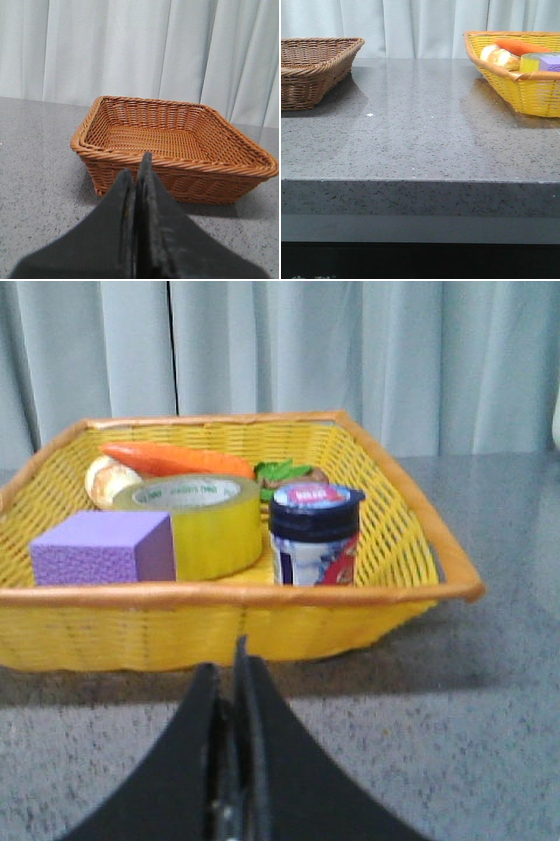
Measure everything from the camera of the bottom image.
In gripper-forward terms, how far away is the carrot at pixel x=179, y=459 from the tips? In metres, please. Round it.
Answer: 0.41 m
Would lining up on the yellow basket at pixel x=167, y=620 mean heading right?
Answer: no
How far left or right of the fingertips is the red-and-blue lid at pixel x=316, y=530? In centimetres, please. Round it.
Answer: right: 4 cm
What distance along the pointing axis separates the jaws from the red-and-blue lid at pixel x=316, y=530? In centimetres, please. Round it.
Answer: 17 cm
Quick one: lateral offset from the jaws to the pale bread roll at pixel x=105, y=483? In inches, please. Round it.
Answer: left: 4 in
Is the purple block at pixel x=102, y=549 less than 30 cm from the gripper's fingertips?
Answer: yes
